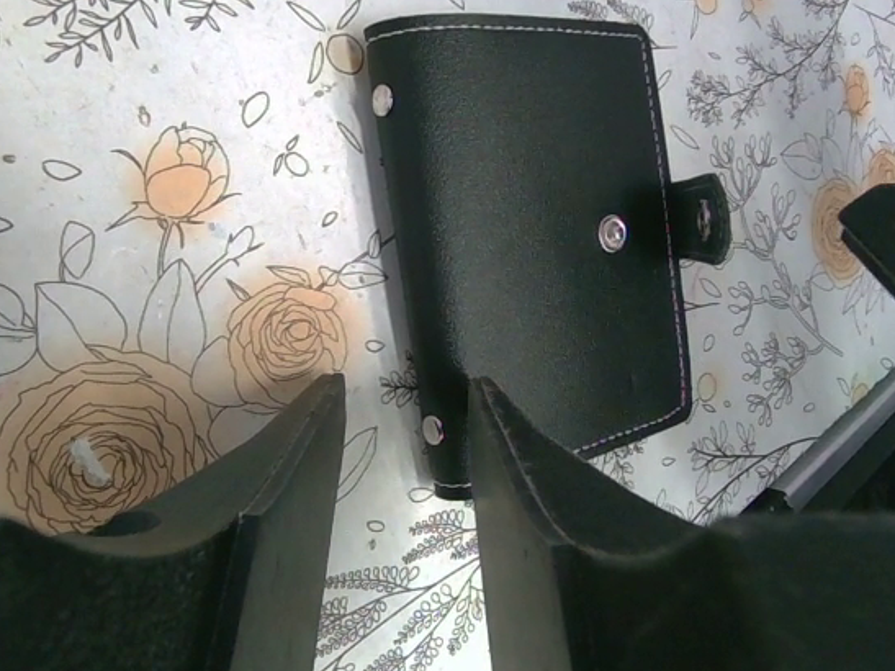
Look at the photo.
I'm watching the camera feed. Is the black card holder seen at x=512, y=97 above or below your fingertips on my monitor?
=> Above.
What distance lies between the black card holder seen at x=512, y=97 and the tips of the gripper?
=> 2.8 inches.
